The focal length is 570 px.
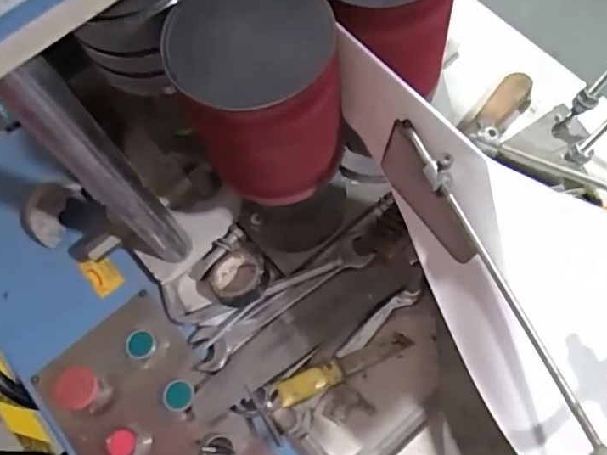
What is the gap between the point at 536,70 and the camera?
635 millimetres

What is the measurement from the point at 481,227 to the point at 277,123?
14.3cm

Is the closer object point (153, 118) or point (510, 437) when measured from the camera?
point (510, 437)

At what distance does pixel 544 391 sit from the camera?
1.150 ft

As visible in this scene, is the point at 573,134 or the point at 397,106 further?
the point at 573,134

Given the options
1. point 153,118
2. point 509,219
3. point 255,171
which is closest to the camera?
point 509,219

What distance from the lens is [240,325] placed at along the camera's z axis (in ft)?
1.89

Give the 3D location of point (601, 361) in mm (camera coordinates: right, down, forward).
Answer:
(193, 86, 362)

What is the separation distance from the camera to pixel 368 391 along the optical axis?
0.55 m

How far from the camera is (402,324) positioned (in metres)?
0.56

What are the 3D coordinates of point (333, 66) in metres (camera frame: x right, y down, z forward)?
(0.019, -0.098, 0.349)

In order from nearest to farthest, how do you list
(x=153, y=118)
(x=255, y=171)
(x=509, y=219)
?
(x=509, y=219) < (x=255, y=171) < (x=153, y=118)

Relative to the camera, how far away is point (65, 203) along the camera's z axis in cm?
62.6

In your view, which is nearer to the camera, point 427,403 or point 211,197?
point 427,403

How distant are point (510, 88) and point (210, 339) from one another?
420 mm

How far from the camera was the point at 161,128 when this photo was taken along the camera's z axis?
0.61 meters

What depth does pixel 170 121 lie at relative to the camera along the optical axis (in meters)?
0.59

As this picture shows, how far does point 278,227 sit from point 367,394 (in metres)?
0.18

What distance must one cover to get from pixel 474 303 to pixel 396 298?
19.4 centimetres

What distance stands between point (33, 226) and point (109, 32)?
0.853ft

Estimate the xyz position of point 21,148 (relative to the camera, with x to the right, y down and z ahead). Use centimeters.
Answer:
(-33.3, -9.3, 69.9)

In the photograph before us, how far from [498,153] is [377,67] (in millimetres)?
95

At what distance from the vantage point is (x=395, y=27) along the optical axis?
376mm
